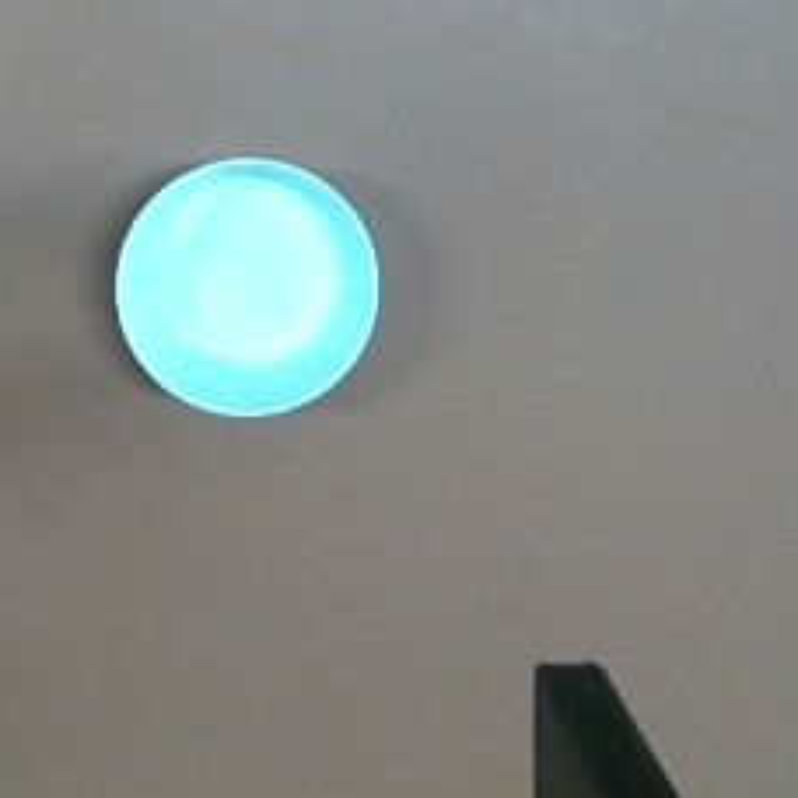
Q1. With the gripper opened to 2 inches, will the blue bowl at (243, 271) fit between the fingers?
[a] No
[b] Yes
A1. [a] No

